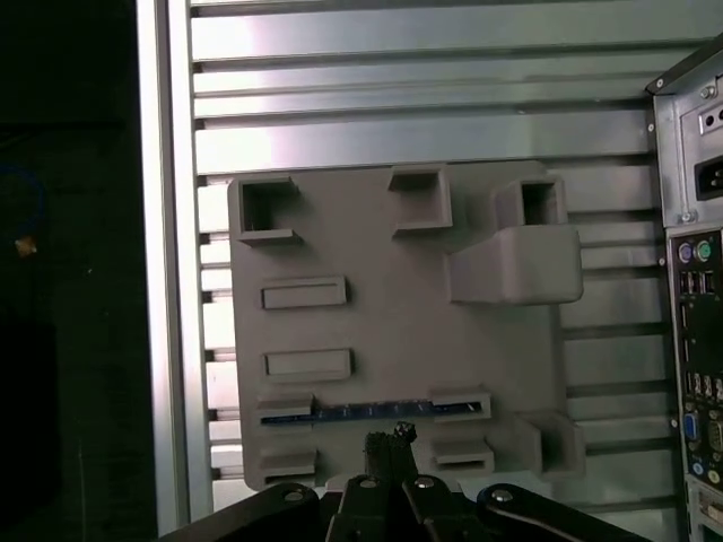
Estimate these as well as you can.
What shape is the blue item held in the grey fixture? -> It is a long, thin, straight strip.
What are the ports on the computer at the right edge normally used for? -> Plugging in cables and devices
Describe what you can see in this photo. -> A grey board with raised holders and slots lies on a ribbed metal surface, with a thin blue strip resting in one pair of holders. The black gripper reaches in from the bottom edge. On the right is part of a computer case with its ports showing, and the left side is dark.
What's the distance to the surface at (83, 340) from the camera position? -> 43.1 inches.
